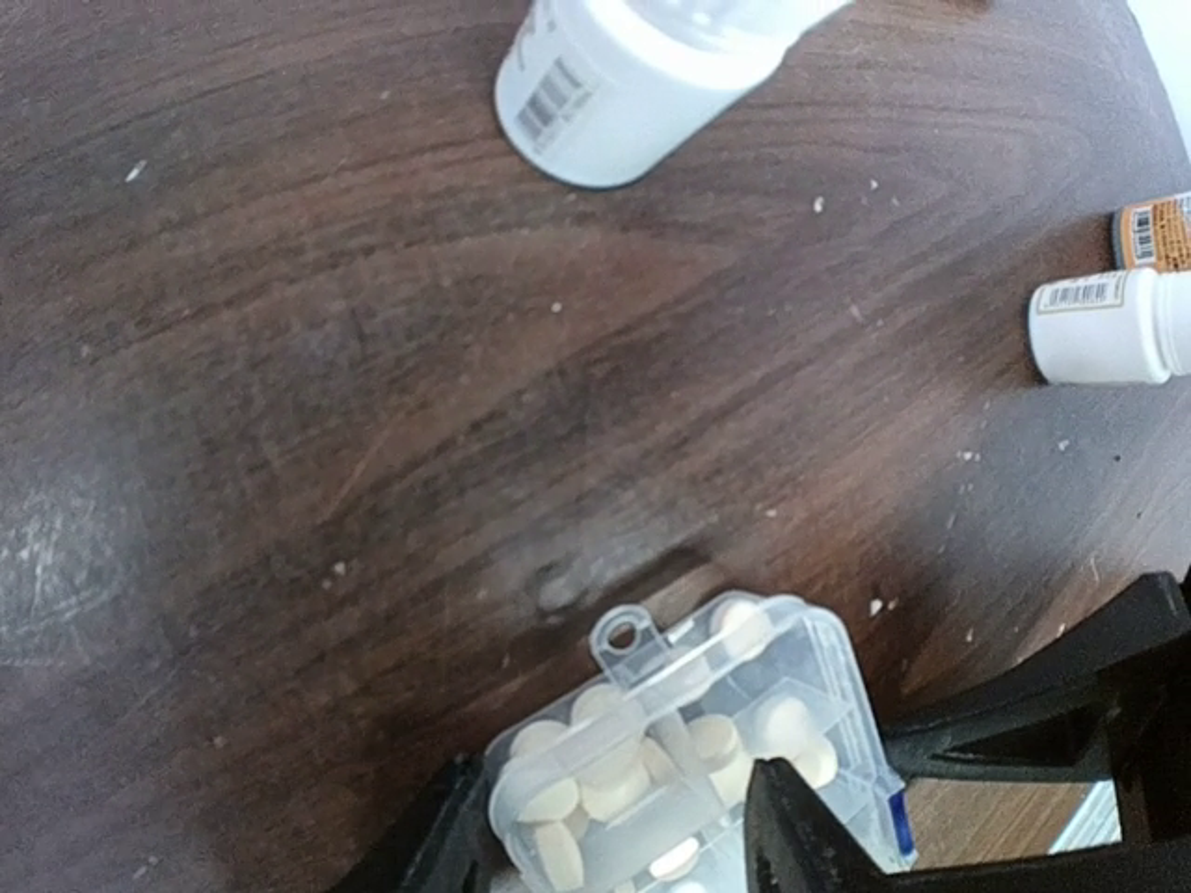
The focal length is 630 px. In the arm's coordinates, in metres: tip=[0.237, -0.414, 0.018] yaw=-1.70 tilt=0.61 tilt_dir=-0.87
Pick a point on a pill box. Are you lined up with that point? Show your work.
Pill box: at (622, 782)
Going straight down, the gripper lands at: (619, 790)
Offset right in the image ≈ 0.000 m
Offset up in the image ≈ 0.002 m
Image right, in the arm's axes = (cos(yaw), sin(yaw)) = (cos(-1.70), sin(-1.70)) = (-0.129, -0.992)
Image up, in the arm's axes = (-sin(yaw), cos(yaw)) = (0.992, -0.129)
Move = offset right × image right + offset up × image up = 0.000 × (-0.129, -0.992) + 0.002 × (0.992, -0.129) = (0.002, 0.000) m
New position = tip + move = (0.237, -0.414) + (0.002, 0.000) = (0.239, -0.414) m
Distance to move = √(0.002² + 0.000²) = 0.002 m
Lined up (within 0.02 m)? 0.002 < 0.02, so yes
